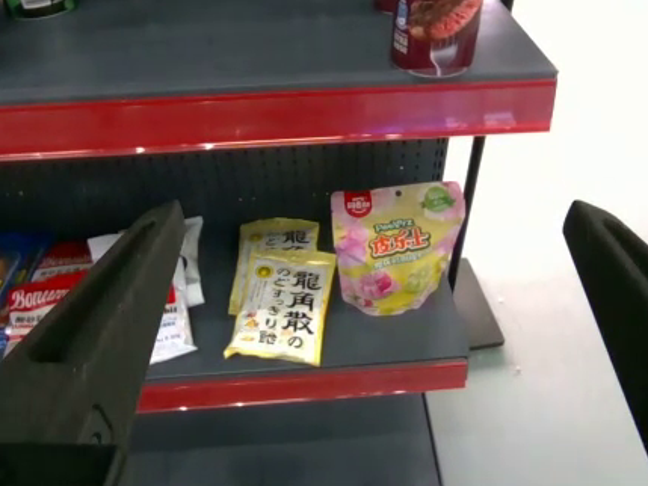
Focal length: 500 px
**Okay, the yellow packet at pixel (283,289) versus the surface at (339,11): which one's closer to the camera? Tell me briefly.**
It looks like the surface at (339,11) is nearer.

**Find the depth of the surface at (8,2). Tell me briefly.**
The camera is 49.7 cm from the surface at (8,2).

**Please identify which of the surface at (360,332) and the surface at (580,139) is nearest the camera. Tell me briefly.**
The surface at (360,332), I think.

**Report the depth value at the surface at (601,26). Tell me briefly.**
Roughly 278.1 cm from the viewpoint.

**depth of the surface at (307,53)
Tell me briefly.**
Close to 41.7 cm.

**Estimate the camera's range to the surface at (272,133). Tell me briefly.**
It's roughly 38.7 cm from the lens.

